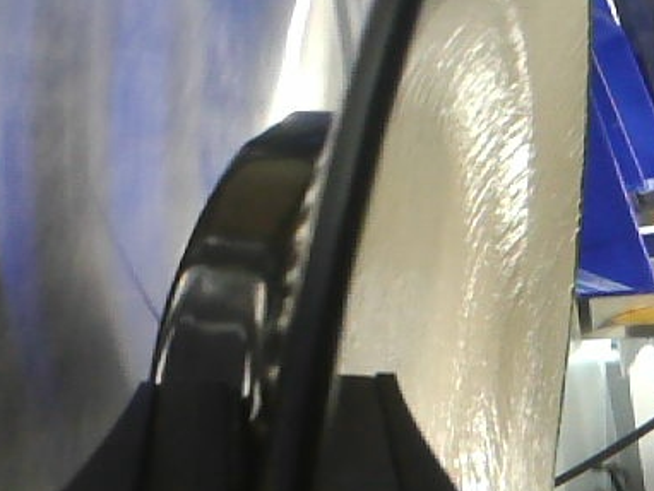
How far is the spot at pixel (302, 344) from me, looking through this camera? Tell me briefly. About 3.7 in from the camera.
From where the camera is, is the spot at pixel (567, 295) the more distant one compared to the spot at pixel (332, 414)? Reply YES or NO. YES
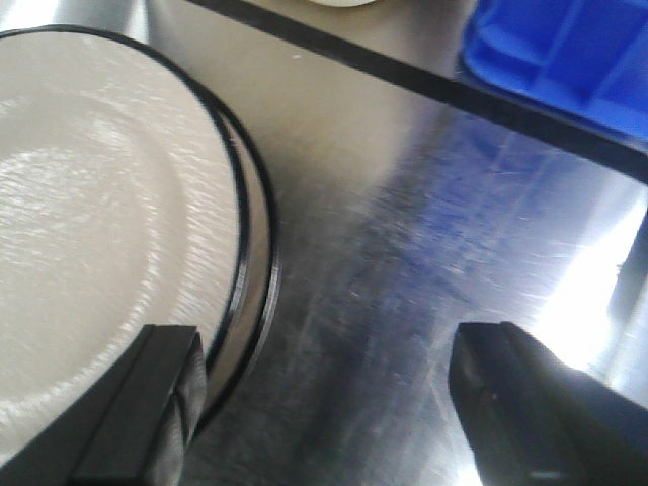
How far is the spot at pixel (641, 313) from me, looking through this camera? Tell me briefly. About 9.6 in from the camera.
From where the camera is, is the spot at pixel (6, 162) the more distant one compared to the spot at pixel (170, 385)? Reply YES or NO. YES
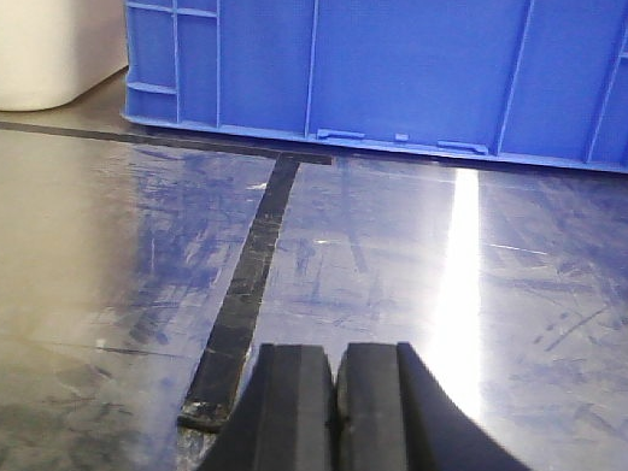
How far is the spot at pixel (260, 418) from me, looking through this camera? Tell me briefly. About 3.7 in from the camera.
From where the camera is, is the spot at pixel (528, 128) the more distant one compared to the spot at pixel (0, 427)? Reply YES or NO. YES
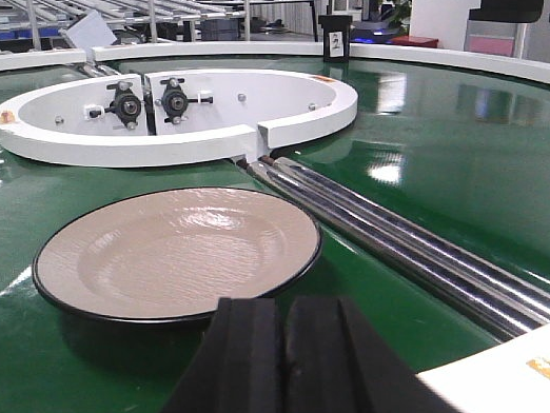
How far is the spot at pixel (348, 123) from me, looking through this camera? Tell me briefly. About 34.4 in from the camera.
From where the camera is, is the spot at pixel (15, 71) the more distant one compared to the spot at pixel (272, 159)? Reply YES or NO. YES
